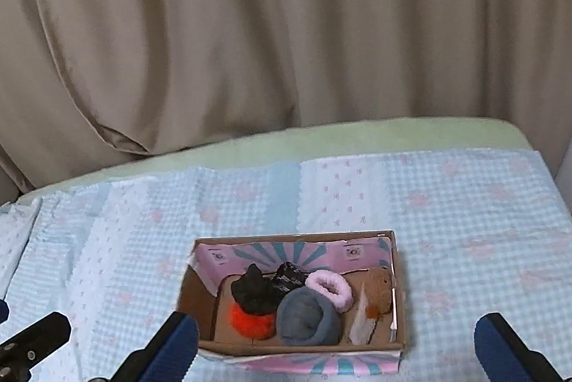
Swinging the camera right or left: which one points it more away from the brown plush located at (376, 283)? Answer: left
Does hugging the right side of the frame give less or more clearance from the brown plush than hugging the left side? Answer: less
